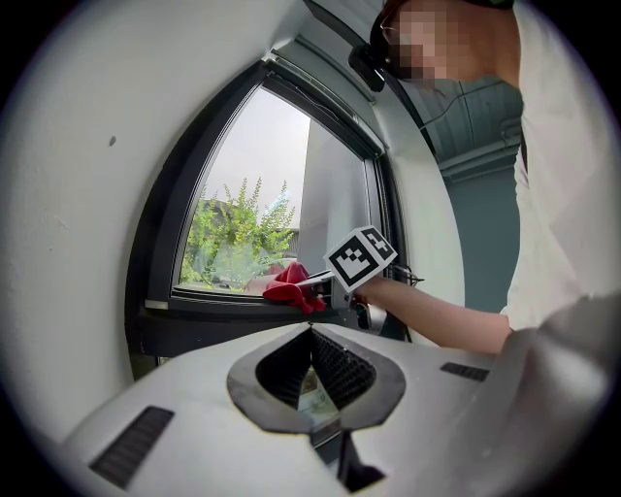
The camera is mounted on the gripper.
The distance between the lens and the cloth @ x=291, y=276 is thirty centimetres.
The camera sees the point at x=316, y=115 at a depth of fifty-one centimetres.
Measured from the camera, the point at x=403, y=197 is sixty-two centimetres away.
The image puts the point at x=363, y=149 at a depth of sixty-five centimetres.
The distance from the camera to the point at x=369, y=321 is twenty-two centimetres.
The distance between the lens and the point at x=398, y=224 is fifty-nine centimetres.
